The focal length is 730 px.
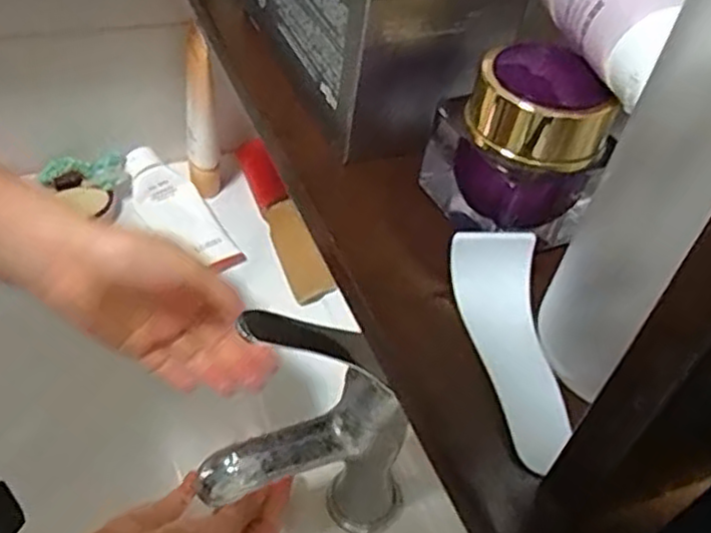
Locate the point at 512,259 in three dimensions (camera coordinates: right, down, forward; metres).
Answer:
(0.059, -0.002, 0.277)

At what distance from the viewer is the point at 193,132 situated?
66.1 centimetres

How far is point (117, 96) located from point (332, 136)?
473mm

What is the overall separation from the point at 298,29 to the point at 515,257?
0.15 metres

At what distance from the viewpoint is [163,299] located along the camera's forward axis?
41.0 cm

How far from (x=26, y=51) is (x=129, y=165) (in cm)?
16.5

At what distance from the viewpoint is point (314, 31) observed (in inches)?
12.70

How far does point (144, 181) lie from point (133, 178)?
0.034 feet

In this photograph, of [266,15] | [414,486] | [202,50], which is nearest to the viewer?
[266,15]

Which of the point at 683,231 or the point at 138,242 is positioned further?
the point at 138,242

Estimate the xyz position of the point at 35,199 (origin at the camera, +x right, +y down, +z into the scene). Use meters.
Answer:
(-0.173, -0.036, 0.385)

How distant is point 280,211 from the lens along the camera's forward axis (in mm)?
685

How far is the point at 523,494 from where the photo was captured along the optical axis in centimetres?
22.6

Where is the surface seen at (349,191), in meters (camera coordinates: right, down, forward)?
(-0.003, -0.032, 0.314)

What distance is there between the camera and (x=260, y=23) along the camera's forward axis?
39.1 cm

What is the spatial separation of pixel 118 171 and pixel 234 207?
0.468 feet

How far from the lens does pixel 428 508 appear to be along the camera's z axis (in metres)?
0.50

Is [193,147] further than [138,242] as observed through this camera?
Yes

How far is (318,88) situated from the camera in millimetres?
332

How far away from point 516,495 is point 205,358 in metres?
0.27

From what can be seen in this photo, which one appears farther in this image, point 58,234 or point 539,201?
point 58,234

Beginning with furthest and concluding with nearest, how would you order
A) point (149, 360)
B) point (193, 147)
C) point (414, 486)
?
point (193, 147) > point (414, 486) > point (149, 360)

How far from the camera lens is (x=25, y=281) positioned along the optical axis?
15.07 inches
